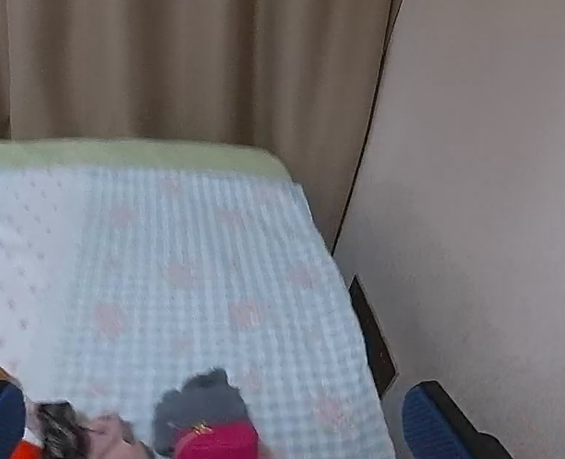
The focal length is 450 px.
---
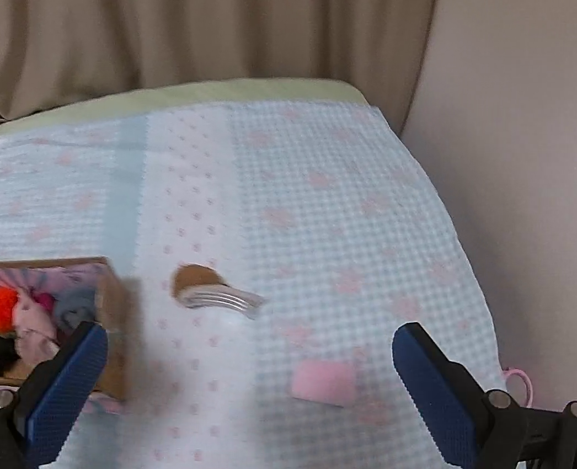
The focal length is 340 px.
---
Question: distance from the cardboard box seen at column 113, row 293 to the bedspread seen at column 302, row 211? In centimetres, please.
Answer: approx. 32.1 cm

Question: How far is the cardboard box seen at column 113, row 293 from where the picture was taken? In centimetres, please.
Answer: approx. 38.4 cm

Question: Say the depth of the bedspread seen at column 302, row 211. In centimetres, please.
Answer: approx. 56.0 cm

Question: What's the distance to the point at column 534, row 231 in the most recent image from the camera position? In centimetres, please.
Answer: approx. 51.3 cm

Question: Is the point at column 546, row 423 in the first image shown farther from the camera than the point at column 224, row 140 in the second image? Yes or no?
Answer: no

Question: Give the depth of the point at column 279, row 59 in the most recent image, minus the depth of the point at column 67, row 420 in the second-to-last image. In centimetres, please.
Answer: 49.1 cm

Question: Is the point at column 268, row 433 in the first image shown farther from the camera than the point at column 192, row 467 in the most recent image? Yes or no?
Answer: yes

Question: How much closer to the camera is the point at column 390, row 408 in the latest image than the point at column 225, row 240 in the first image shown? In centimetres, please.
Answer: 26.6 cm

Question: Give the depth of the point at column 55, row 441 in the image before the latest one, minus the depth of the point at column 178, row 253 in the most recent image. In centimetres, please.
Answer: -16.9 cm

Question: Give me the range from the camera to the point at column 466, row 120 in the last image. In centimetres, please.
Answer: approx. 65.9 cm

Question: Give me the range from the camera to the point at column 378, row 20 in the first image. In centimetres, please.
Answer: approx. 74.9 cm

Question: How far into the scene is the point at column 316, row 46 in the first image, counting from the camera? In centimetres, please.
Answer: approx. 80.5 cm

